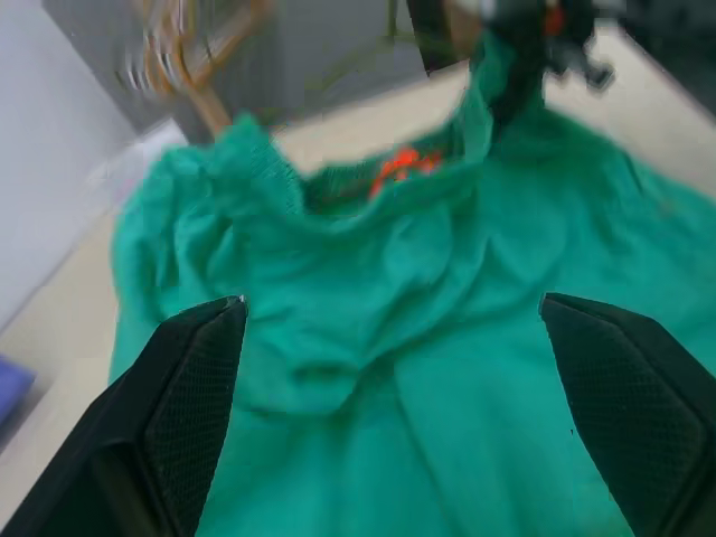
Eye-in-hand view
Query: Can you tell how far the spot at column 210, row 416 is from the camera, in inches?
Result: Close to 3.1 in.
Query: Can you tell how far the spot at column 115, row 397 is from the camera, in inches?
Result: Close to 2.5 in.
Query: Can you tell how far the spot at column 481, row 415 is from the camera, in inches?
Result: Close to 8.5 in.
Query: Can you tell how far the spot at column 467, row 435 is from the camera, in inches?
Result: Close to 8.3 in.
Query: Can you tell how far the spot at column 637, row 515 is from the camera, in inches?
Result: Close to 2.8 in.
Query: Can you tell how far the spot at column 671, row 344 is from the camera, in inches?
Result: Close to 2.8 in.
